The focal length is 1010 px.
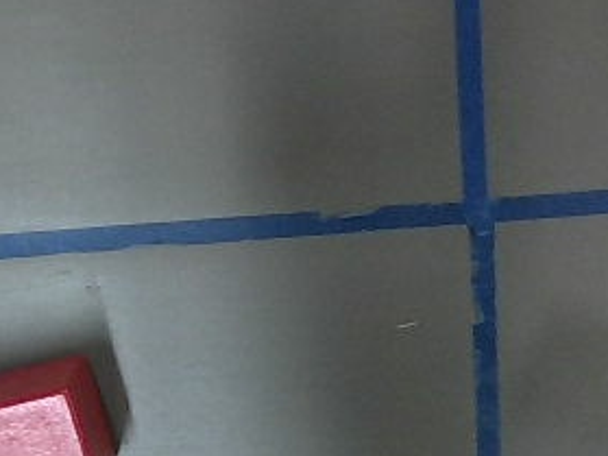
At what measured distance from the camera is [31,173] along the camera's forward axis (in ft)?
1.250

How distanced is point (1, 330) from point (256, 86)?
0.138 metres

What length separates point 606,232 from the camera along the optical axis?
1.331 ft

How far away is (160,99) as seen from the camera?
381 mm

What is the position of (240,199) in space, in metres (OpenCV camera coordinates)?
(-0.025, -0.011, 0.390)

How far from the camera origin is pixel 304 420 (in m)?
0.406

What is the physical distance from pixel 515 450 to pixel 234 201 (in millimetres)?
154

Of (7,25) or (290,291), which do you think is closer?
(7,25)

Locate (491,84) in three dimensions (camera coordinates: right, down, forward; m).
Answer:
(0.070, -0.054, 0.392)

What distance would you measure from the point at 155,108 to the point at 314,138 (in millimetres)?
62

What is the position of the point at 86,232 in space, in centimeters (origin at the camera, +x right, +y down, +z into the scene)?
(-8.5, 0.2, 38.6)

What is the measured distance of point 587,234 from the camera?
0.405m

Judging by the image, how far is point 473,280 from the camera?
1.325ft

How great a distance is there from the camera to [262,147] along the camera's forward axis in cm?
38.8

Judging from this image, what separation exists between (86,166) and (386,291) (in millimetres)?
127

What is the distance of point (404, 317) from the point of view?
0.404 m

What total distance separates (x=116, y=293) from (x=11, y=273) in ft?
0.136

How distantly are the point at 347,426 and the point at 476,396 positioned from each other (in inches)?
2.09

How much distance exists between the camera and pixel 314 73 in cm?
38.5

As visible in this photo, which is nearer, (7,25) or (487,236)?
(7,25)
